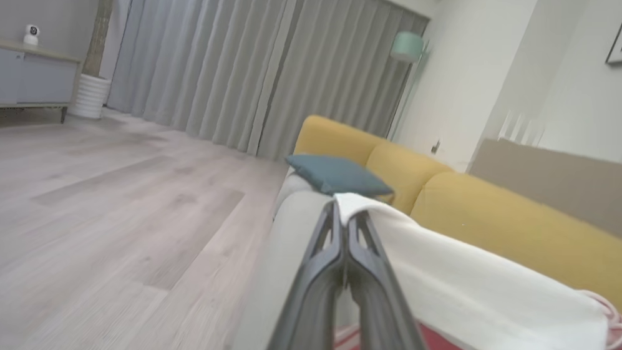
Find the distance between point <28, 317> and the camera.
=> 0.79 metres
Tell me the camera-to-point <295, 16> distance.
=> 3.34 metres
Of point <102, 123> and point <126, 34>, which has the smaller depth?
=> Point <102, 123>
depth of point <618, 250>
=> 0.55 metres
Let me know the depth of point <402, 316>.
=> 0.06 metres
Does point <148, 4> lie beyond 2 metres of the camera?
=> Yes
